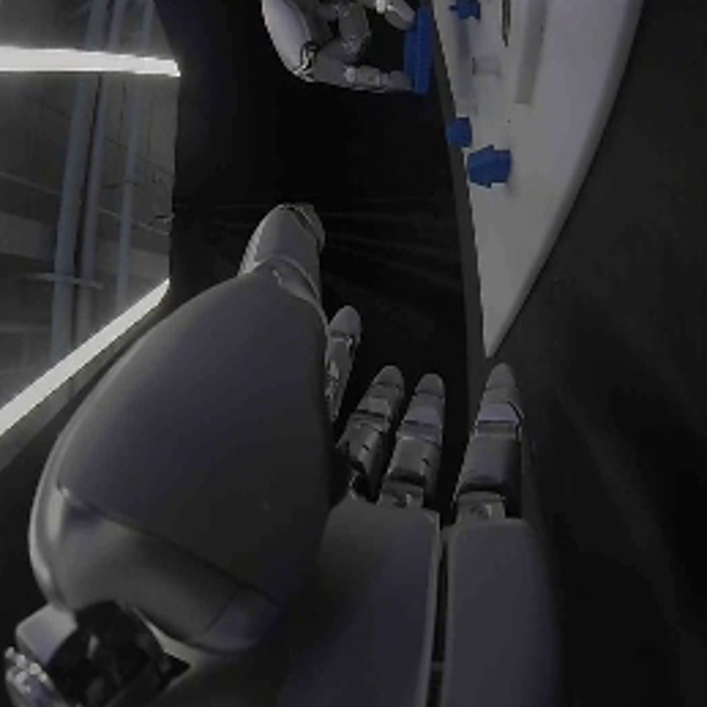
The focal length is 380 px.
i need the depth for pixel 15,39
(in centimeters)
126.9 centimeters.
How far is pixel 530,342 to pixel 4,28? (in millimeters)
2867 millimeters.
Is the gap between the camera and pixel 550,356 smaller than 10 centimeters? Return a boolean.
False
